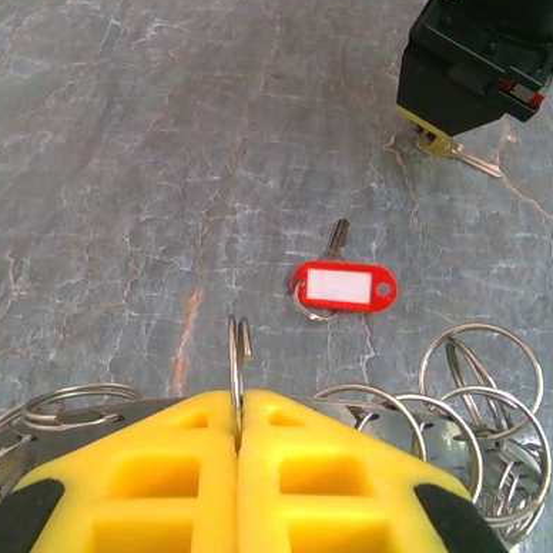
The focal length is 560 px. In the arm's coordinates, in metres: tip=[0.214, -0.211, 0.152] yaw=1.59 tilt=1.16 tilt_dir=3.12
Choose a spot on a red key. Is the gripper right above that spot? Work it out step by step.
Red key: pixel (347, 285)
Going straight down, the gripper lands: below the picture
Gap right in the picture ≈ 0.060 m
Gap up in the picture ≈ 0.110 m
Picture right, in the arm's axes = (cos(yaw), sin(yaw)) = (cos(1.59), sin(1.59)) = (-0.019, 1.000)
Picture up, in the arm's axes = (-sin(yaw), cos(yaw)) = (-1.000, -0.019)
Move = gap right × picture right + gap up × picture up = 0.060 × (-0.019, 1.000) + 0.110 × (-1.000, -0.019) = (-0.111, 0.058) m
New position = tip + move = (0.214, -0.211) + (-0.111, 0.058) = (0.103, -0.153) m
Length of the move = √((-0.111)² + 0.058²) = 0.125 m
Lined up (within 0.02 m)? 0.125 ≥ 0.02, so no
